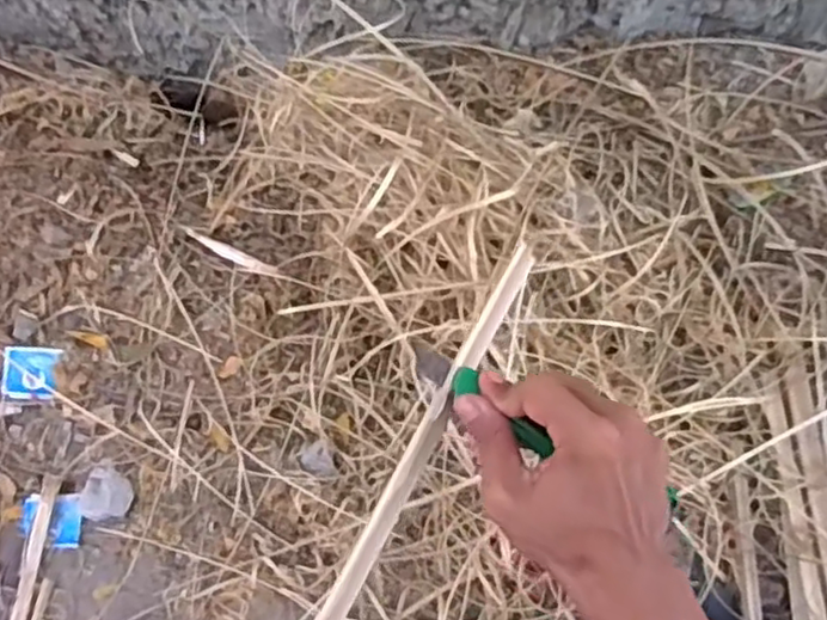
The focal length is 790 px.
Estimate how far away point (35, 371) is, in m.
0.901
